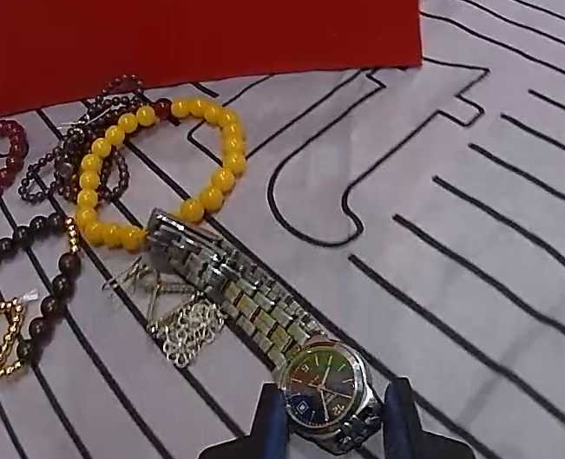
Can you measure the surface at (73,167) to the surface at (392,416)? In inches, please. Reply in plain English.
About 5.7 inches apart.
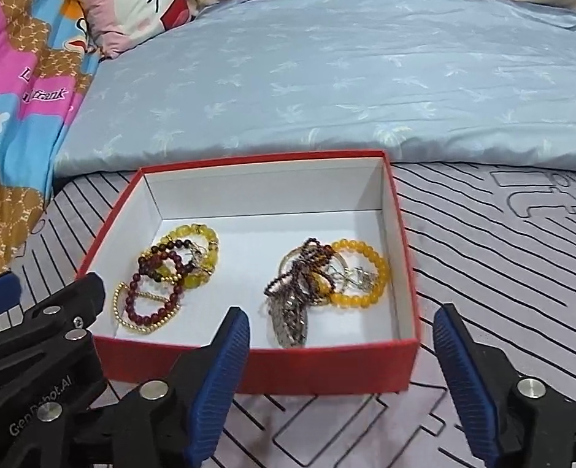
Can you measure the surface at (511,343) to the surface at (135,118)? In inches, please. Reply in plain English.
About 20.4 inches apart.
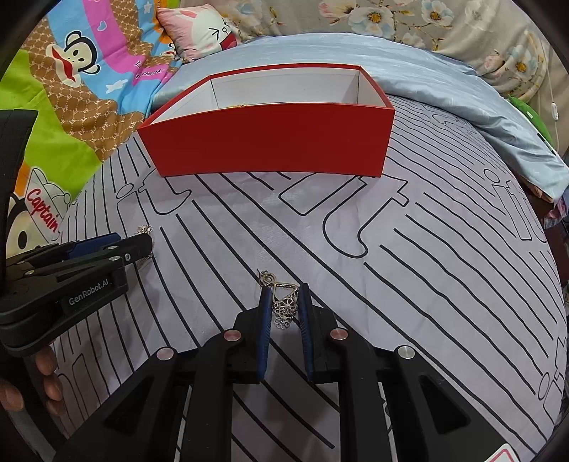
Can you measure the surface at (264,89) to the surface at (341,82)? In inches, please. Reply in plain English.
About 4.5 inches apart.
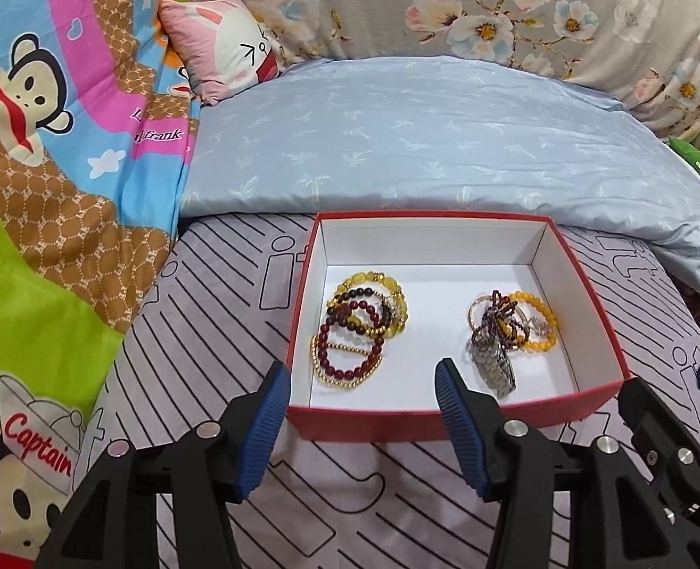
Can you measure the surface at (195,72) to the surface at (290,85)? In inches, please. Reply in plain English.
About 10.3 inches apart.
